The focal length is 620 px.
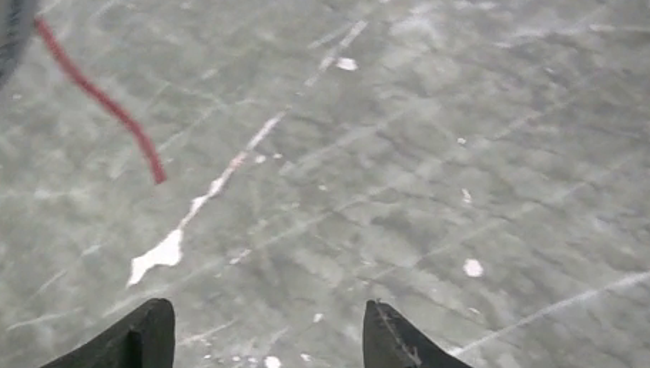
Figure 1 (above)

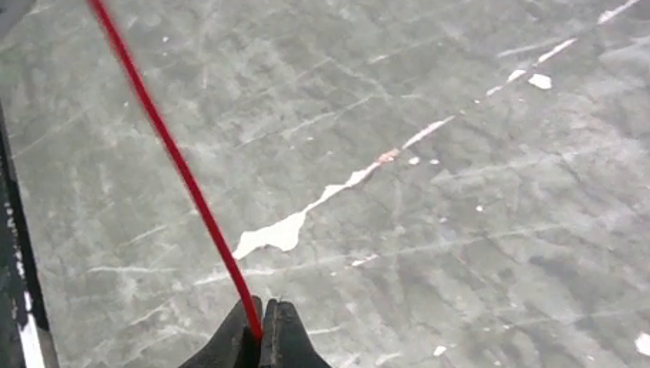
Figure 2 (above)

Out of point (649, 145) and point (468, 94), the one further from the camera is point (468, 94).
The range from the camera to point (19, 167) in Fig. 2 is 360 millimeters.
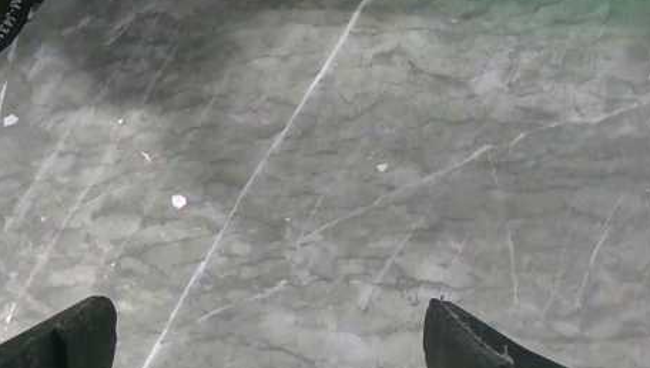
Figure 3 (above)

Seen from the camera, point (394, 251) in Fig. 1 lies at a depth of 263 millimeters.
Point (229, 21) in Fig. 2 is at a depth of 346 millimeters.
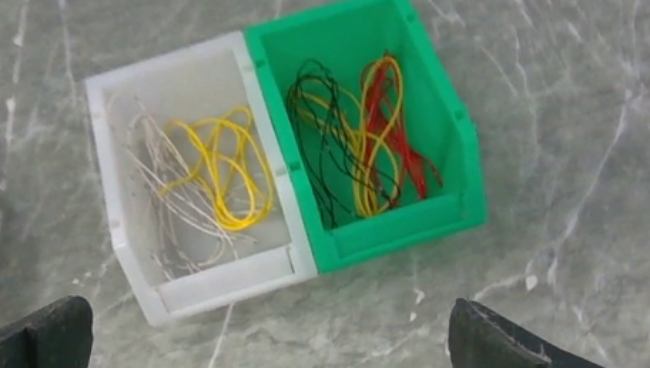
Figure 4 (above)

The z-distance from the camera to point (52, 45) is 574 millimeters.
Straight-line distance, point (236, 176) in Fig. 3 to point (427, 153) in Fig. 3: 89 millimeters.
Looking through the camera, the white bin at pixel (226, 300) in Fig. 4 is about 412 millimeters away.
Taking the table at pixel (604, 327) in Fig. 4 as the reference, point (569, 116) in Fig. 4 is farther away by 80 millimeters.
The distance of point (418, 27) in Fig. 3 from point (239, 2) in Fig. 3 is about 90 millimeters.
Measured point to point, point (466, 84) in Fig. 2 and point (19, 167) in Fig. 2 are 259 millimeters apart.
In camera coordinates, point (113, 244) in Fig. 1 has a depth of 314 millimeters.
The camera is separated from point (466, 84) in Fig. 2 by 275 millimeters.
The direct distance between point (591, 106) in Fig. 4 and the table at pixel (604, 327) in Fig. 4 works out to 178 millimeters.
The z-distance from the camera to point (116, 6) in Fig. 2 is 390 millimeters.
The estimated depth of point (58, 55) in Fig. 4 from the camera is 567 millimeters.
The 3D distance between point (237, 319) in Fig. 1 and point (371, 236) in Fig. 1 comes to 72 millimeters.
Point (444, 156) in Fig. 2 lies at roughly 264 millimeters from the camera.
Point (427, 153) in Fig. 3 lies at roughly 277 millimeters from the camera.
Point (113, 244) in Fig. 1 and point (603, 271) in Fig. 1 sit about 228 millimeters from each other.
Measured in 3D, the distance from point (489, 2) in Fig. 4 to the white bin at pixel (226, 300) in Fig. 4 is 346 millimeters.
